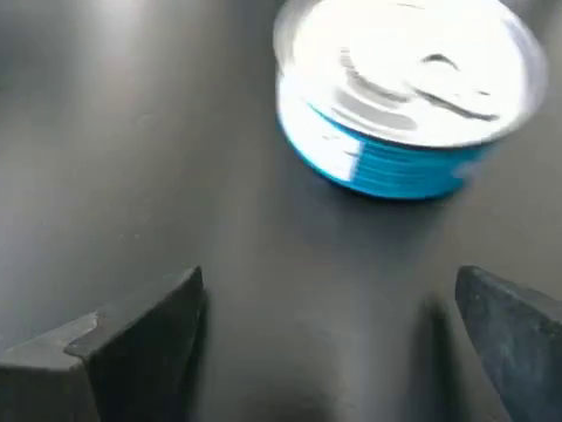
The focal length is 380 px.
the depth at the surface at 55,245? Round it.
12 centimeters

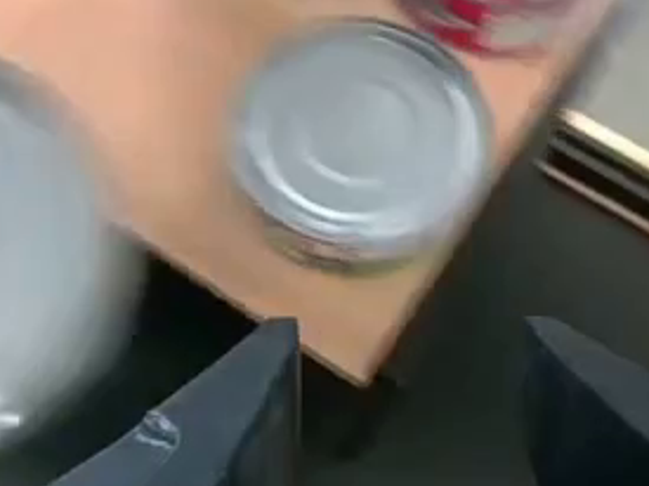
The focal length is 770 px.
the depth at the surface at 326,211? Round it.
23 centimeters

